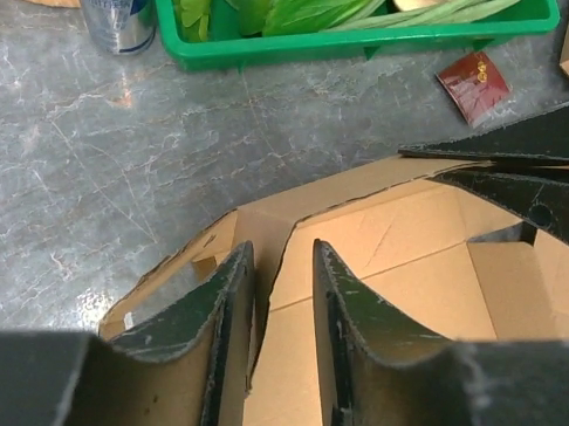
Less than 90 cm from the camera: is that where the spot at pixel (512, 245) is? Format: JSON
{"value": true}
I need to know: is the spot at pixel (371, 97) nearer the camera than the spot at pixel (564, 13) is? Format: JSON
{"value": true}
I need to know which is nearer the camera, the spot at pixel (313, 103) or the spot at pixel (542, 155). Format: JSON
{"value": "spot at pixel (542, 155)"}
